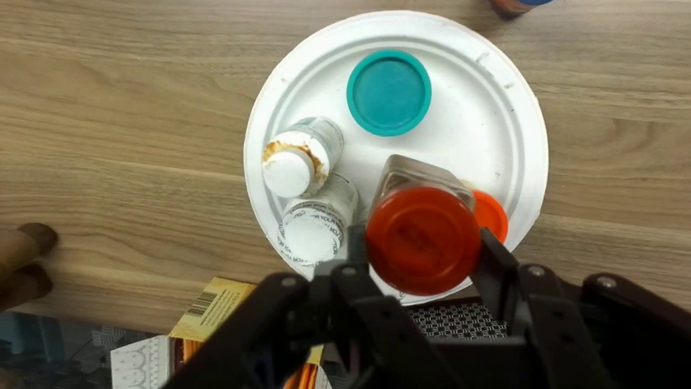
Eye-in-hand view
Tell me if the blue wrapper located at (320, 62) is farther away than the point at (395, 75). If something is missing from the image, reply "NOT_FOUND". NOT_FOUND
Please estimate how far the point at (99, 233) lies from the point at (335, 203). Give it in centimeters. 23.9 cm
need distance the plate located at (486, 135) to the point at (517, 84)
Give it in centimeters. If something is missing from the image, reply "NOT_FOUND". 4.3 cm
